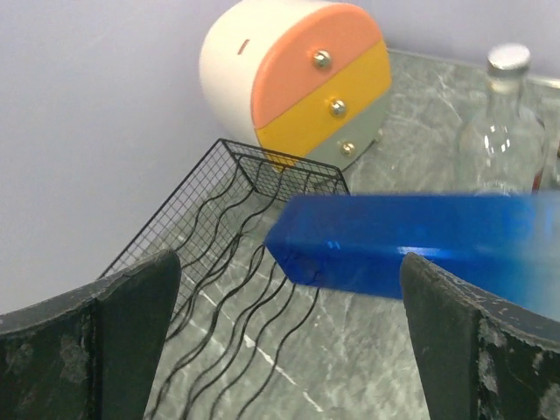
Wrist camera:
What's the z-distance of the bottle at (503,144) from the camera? Roughly 36.7 centimeters from the viewpoint.
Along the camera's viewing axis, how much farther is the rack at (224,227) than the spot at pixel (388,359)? 21.4 centimeters farther.
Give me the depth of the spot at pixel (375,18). I'd say 81.3 centimeters.
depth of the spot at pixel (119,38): It's about 52.3 centimeters away.
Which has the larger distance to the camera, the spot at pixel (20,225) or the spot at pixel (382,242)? Probably the spot at pixel (20,225).
